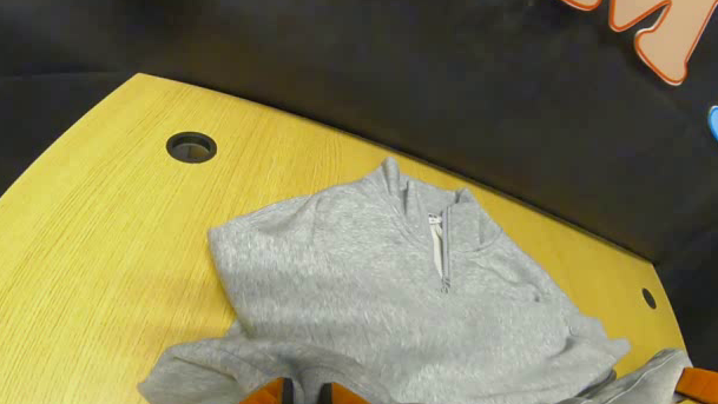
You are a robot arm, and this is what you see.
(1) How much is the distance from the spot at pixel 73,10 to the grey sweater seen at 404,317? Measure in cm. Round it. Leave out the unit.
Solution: 56
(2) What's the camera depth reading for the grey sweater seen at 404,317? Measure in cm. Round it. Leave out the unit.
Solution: 28
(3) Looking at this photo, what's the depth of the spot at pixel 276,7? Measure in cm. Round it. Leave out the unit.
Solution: 38
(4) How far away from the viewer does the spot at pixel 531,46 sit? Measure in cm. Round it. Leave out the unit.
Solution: 42
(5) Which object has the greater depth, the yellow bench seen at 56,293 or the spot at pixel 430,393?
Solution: spot at pixel 430,393
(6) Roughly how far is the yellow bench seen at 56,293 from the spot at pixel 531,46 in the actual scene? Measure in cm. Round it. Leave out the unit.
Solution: 58
